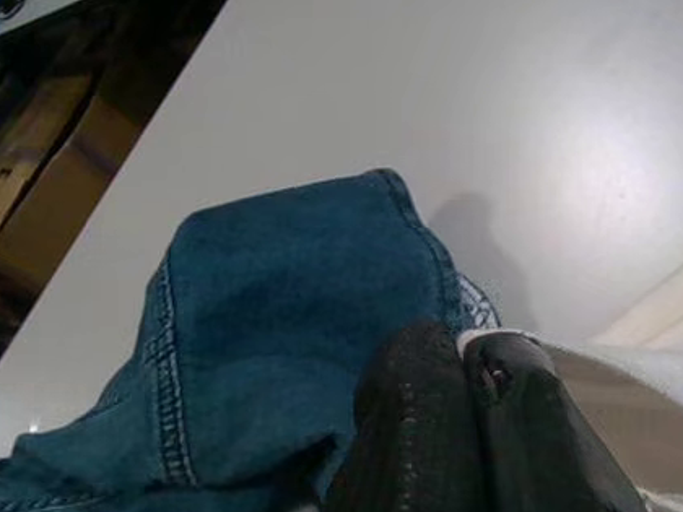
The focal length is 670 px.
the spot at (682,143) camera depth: 28.8 centimeters
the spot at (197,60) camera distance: 65.3 centimeters
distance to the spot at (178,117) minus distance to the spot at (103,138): -60.9 centimeters
